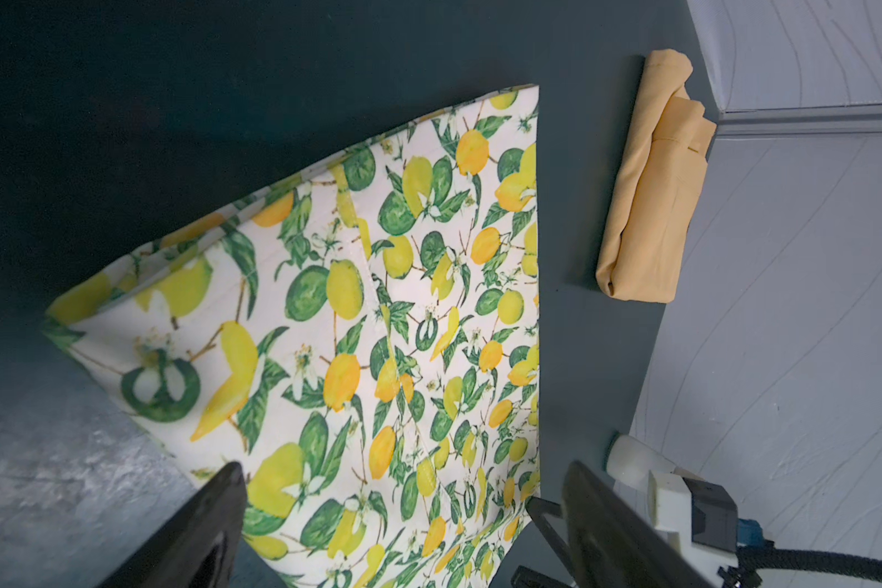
Prompt: I need to center on the lemon skirt at column 313, row 338. Shift left or right?
Response: left

Prompt: Give me the side offset to the cloth at column 661, row 172, measured from the fingertips. Answer in cm.
Response: 24.2 cm right

Prompt: Robot self-check: advance 57 cm in gripper direction; still short of the cloth at column 661, row 172?
Response: no

Prompt: up or down in the picture so the gripper points at the cloth at column 661, row 172
Response: up

